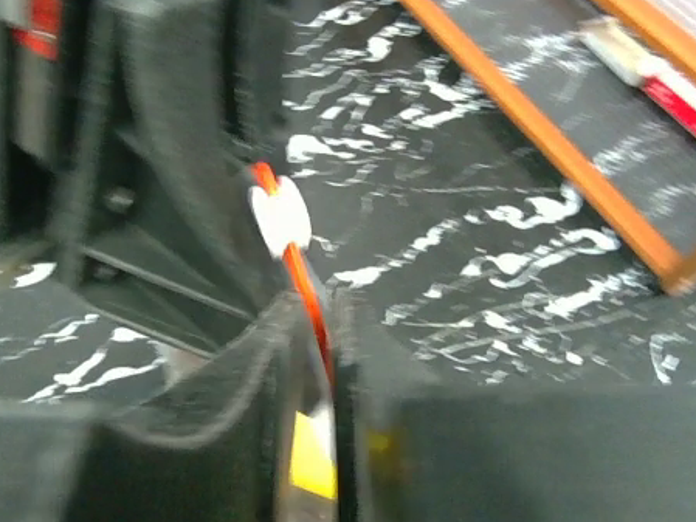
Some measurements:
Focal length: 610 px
> Could you estimate how far the surface at (439, 90) is from the camera?
about 20.8 in
> Which one's further back, the surface at (276, 158) or the surface at (448, 112)?
the surface at (448, 112)
> farther from camera: the surface at (84, 20) than the surface at (241, 405)?
yes
> What's the depth to the surface at (681, 99)?
about 19.5 in
> Range to the surface at (684, 496)?
about 1.2 in
